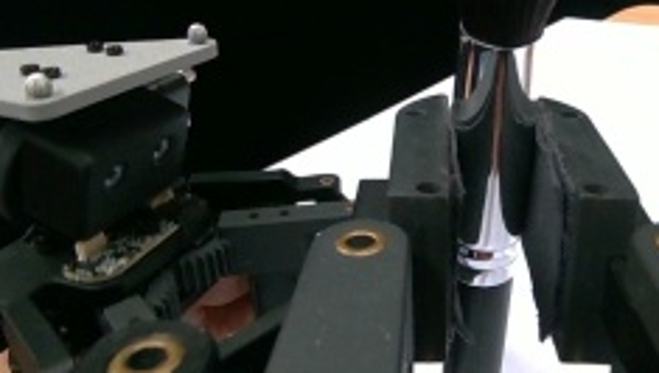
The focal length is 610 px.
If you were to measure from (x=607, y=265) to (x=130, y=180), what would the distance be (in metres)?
0.155

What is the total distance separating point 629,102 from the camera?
397 millimetres

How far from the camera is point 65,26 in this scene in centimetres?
96.3

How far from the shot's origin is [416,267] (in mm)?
78

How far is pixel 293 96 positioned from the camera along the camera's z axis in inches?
45.94

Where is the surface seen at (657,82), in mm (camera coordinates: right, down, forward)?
(239, -74, 407)

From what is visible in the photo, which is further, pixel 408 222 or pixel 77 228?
pixel 77 228

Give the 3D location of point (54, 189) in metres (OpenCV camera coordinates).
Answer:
(-0.074, 0.000, 0.183)

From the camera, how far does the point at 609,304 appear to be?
0.074m

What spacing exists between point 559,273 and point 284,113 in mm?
1106

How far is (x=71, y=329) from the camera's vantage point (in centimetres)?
17.6

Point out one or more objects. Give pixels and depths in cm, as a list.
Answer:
- black-handled makeup brush (486, 211): 9.7 cm

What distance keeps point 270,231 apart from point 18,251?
72mm

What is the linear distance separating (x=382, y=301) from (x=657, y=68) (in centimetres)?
44.8

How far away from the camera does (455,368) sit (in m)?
0.121

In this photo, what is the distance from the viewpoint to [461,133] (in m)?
0.094

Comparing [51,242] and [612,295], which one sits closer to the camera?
[612,295]

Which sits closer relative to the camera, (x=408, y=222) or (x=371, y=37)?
(x=408, y=222)
